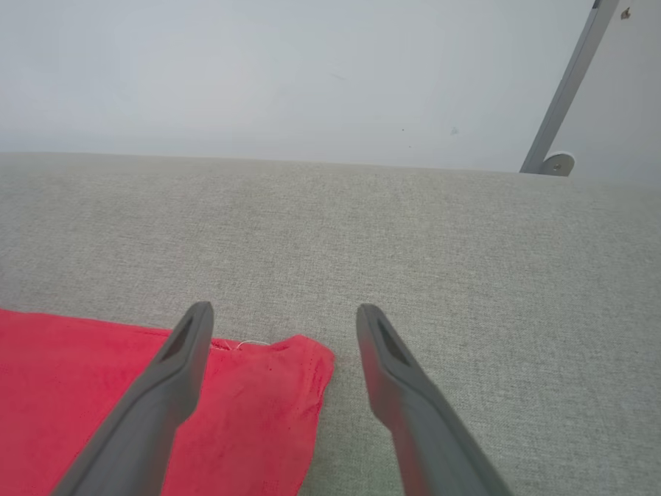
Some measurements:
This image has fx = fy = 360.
Operator: Does the camera see the surface at (541,338) at a greater distance than the surface at (27,70)? (Y/N)
Robot: N.
Operator: What's the depth of the surface at (275,124) in this frame? Reply in plain English.
Robot: Relative to the camera, the surface at (275,124) sits at a depth of 51 centimeters.
Operator: Which of these is closer to the viewer: the surface at (547,384) or the surface at (443,491)? Reply in plain English.
Robot: From the camera's viewpoint, the closer of the surface at (547,384) and the surface at (443,491) is the surface at (443,491).
Operator: What's the range from the camera to the surface at (461,240)? Reply in plain English.
Robot: From where the picture was taken, the surface at (461,240) is about 28 centimeters away.
